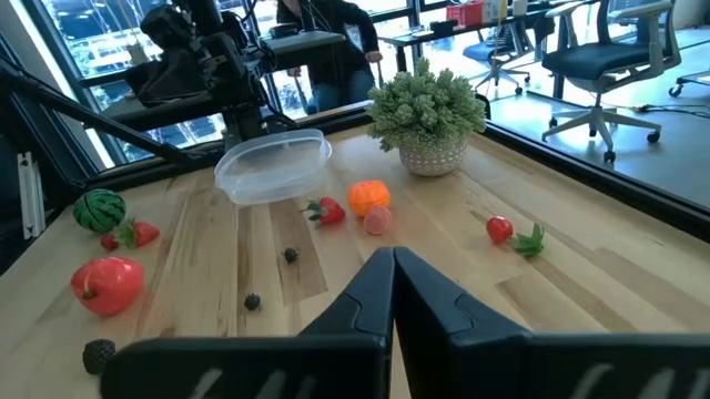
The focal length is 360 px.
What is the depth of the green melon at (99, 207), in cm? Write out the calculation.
Real span: about 6.3 cm
Edge pixels: (99, 190), (99, 232)
Span in pixels = 232 - 190 = 42 px
Depth = focal length * real span / span in pixels = 360 * 6.3 / 42 = 54.0 cm
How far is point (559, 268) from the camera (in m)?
0.316
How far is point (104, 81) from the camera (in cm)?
271.6
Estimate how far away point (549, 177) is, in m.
0.458
